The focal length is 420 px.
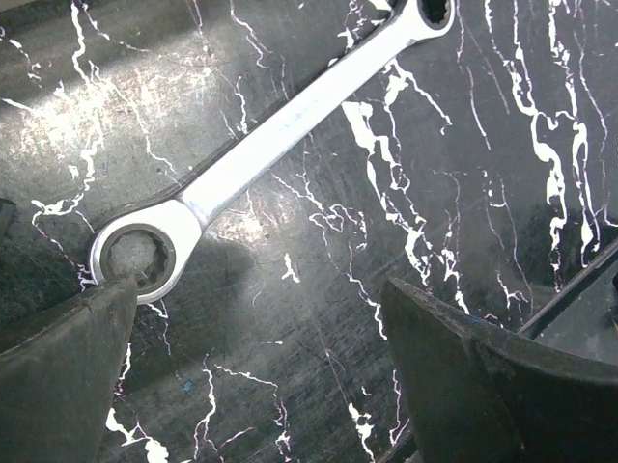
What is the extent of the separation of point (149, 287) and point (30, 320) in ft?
0.22

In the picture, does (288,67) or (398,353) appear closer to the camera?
(398,353)

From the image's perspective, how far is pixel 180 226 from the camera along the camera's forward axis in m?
0.16

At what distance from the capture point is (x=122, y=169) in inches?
6.22

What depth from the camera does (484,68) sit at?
0.27 m

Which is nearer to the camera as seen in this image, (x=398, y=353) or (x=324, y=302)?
(x=398, y=353)

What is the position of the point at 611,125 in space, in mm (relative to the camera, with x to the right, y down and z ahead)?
(240, -84, 358)

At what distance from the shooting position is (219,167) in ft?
0.58

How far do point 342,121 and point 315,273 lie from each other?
78 mm

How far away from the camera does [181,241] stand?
16.2 cm

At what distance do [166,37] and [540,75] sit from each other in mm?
256

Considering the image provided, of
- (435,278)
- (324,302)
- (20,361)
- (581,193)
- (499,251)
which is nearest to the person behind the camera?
(20,361)

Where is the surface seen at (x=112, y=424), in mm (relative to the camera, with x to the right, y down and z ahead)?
(-81, 80, 163)

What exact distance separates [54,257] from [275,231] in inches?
3.73

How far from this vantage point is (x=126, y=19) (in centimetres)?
15.5

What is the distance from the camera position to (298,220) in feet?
0.67

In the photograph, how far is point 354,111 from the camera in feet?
0.71

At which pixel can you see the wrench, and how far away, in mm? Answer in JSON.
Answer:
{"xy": [248, 163], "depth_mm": 183}
